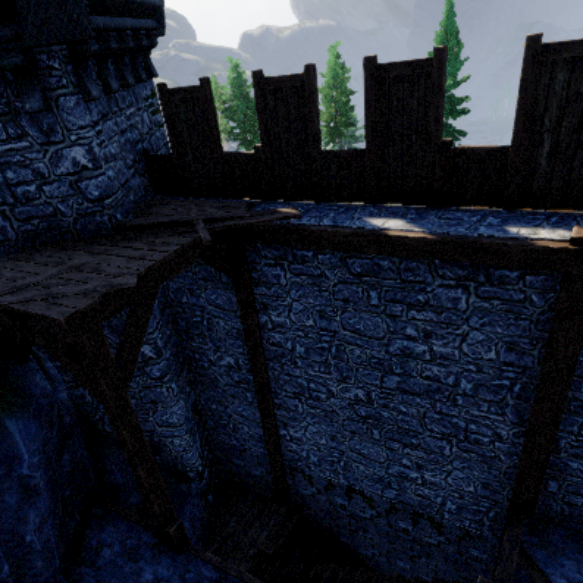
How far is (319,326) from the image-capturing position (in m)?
8.44

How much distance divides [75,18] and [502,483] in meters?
9.61

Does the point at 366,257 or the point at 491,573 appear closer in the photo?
the point at 366,257

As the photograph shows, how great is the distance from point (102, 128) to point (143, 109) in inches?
105

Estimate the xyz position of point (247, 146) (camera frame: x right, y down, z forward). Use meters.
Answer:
(-5.82, -17.78, 62.31)

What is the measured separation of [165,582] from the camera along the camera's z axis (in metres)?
7.40

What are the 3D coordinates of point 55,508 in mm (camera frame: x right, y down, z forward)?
(-3905, 3575, 7087)

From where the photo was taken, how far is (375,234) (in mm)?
6994

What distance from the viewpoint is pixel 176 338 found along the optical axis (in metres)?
10.5

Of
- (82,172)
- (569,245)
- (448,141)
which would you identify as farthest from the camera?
(82,172)

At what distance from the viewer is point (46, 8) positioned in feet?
20.9

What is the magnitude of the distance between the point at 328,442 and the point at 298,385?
1.51 metres

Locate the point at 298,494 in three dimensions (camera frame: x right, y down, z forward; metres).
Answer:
(0.17, 5.11, 11.22)

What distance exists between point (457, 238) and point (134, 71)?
7414mm

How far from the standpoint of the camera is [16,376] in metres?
7.22

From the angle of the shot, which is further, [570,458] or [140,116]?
[140,116]

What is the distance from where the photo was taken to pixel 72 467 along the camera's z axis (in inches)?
313

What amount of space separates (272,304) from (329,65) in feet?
179

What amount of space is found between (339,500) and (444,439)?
3.58m

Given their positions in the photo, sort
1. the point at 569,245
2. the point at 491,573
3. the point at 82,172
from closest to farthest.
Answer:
the point at 569,245, the point at 82,172, the point at 491,573

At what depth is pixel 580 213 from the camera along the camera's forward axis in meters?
6.59

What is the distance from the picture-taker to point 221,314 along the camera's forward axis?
959cm

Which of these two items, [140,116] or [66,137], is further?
[140,116]
